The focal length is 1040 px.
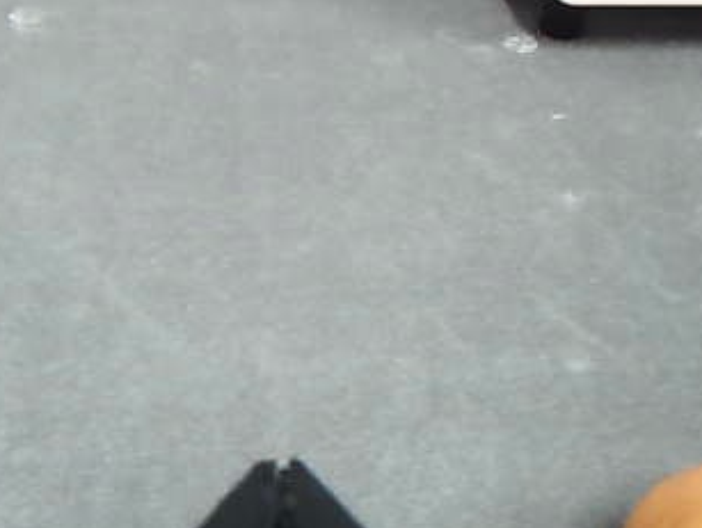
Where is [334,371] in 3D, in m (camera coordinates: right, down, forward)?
(-0.004, 0.030, 0.286)

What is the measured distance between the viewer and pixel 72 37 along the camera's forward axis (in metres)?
0.413

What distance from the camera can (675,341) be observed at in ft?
1.015

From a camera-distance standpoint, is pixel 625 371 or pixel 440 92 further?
pixel 440 92

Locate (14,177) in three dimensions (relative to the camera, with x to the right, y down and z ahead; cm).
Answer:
(-11.1, -2.9, 33.9)

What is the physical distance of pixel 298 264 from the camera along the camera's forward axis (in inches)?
12.56

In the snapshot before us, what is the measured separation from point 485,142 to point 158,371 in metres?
0.163

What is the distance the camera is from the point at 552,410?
283 millimetres

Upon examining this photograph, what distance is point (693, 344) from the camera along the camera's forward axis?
1.014ft

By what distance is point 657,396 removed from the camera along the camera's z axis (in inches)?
11.45

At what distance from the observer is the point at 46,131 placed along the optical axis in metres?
0.361

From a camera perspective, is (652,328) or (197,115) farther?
(197,115)

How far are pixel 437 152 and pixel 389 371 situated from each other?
11.3 cm

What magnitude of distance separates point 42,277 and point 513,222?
152 mm

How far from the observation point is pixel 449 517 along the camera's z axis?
0.252 m

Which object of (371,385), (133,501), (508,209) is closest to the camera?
(133,501)

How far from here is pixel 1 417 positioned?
26.1 centimetres

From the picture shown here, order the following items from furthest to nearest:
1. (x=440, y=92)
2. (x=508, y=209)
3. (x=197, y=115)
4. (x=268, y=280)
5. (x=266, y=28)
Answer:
(x=266, y=28), (x=440, y=92), (x=197, y=115), (x=508, y=209), (x=268, y=280)

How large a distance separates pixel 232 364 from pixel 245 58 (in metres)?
0.172

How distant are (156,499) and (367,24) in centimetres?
26.2

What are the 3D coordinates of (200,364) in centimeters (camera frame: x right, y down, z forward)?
(-4.1, 2.8, 28.2)

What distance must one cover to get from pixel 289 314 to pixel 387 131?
108 mm

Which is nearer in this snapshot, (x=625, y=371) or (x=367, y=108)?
(x=625, y=371)
